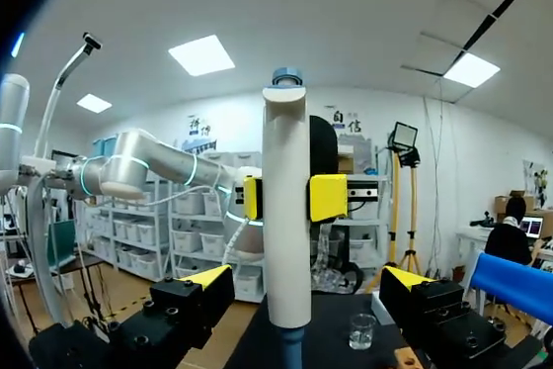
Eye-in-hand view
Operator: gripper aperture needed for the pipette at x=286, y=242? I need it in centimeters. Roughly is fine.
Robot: 2 cm
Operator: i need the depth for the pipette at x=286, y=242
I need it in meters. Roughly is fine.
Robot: 0.10 m
